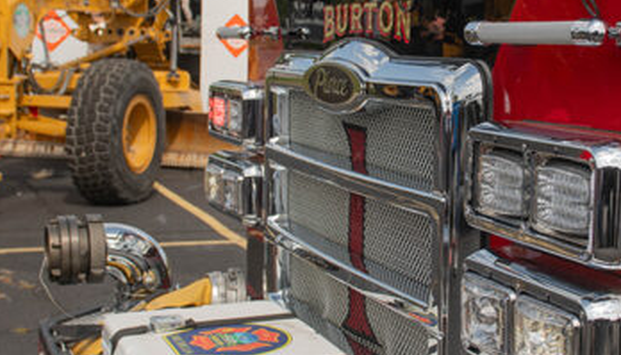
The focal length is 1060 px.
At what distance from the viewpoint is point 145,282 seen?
3.59 meters

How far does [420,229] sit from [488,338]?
15.2 inches

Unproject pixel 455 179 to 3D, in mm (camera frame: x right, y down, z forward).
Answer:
(287, 4, 2081)

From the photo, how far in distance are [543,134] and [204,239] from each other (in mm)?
6441

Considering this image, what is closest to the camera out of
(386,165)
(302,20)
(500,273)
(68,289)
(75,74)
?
(500,273)

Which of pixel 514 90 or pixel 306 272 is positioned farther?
pixel 306 272

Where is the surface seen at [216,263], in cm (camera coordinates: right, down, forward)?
(-62, 58, 732)

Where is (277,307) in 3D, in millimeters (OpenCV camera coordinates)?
(-89, 361, 2997)

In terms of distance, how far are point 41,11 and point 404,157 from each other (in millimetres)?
8516

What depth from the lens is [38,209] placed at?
9423mm

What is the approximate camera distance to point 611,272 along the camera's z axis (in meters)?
1.72

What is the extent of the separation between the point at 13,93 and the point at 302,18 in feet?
23.2

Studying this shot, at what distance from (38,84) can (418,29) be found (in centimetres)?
859

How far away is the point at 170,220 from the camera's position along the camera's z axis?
8.84 metres

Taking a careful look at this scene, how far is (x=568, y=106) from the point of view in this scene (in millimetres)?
1842

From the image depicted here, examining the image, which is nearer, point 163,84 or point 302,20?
point 302,20

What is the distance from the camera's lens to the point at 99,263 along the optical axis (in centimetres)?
344

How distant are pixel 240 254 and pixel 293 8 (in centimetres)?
477

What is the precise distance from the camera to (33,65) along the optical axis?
34.2 ft

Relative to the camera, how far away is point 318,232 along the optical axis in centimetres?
282

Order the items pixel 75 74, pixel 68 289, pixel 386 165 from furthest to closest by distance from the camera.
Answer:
pixel 75 74
pixel 68 289
pixel 386 165

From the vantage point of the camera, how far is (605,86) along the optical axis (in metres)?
1.74

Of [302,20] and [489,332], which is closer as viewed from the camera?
[489,332]
